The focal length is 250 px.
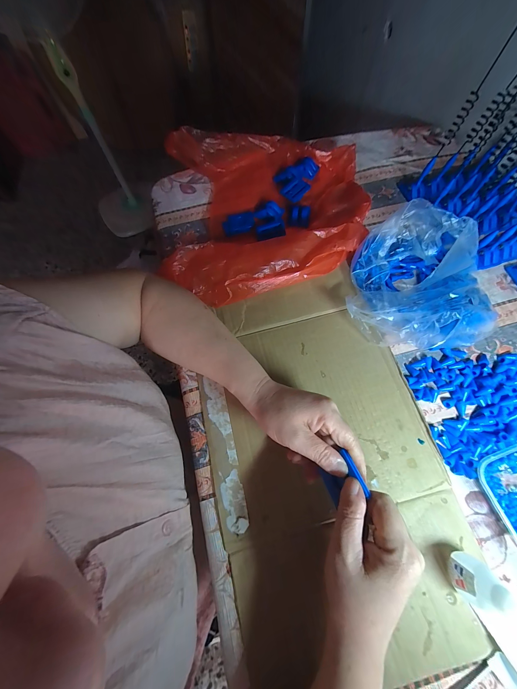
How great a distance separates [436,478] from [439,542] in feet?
0.194

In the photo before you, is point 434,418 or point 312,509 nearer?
point 312,509

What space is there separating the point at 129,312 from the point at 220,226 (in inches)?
9.13

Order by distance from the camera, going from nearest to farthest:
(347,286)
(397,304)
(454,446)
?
1. (454,446)
2. (397,304)
3. (347,286)

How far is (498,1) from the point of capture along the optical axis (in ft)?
1.409

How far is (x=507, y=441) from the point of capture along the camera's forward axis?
10.63 inches

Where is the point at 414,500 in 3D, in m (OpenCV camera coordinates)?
(0.167, 0.167, 0.259)

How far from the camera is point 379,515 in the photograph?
0.192 meters

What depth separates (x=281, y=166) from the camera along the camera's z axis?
461 mm

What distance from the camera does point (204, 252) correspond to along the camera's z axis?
37.3cm

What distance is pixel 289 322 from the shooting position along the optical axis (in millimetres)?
345

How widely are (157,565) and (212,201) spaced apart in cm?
50.0

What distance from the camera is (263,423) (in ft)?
0.793

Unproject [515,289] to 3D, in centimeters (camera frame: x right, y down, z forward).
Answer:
(38.3, -8.2, 36.4)

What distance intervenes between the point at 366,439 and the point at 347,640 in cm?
16.2

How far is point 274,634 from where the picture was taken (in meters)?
0.227

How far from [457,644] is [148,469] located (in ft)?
1.058

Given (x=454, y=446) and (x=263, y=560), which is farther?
(x=454, y=446)

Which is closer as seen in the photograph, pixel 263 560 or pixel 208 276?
pixel 263 560

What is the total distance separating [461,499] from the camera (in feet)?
0.849

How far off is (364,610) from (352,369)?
216mm

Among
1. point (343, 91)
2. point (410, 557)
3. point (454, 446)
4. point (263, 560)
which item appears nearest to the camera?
point (410, 557)

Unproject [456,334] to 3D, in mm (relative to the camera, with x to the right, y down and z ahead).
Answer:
(244, -13, 302)
